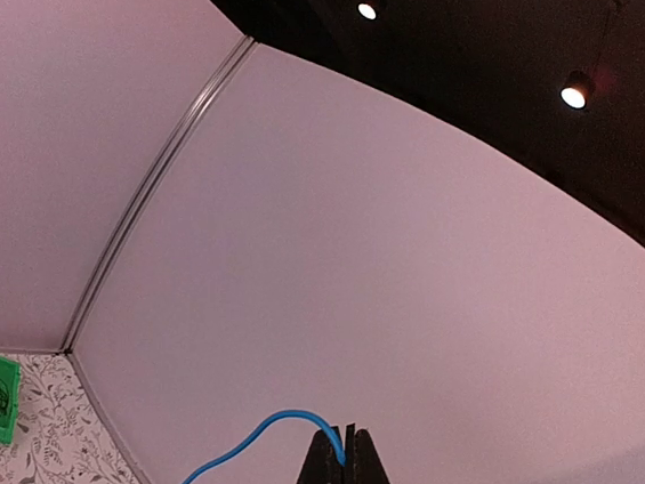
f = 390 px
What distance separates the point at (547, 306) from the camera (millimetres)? 474 millimeters
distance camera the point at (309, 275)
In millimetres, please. 641 millimeters
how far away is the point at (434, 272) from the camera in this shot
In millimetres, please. 556 millimeters
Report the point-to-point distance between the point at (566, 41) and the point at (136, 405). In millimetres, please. 2969 millimeters
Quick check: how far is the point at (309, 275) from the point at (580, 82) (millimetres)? 1956 millimeters
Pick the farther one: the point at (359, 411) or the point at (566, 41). the point at (566, 41)
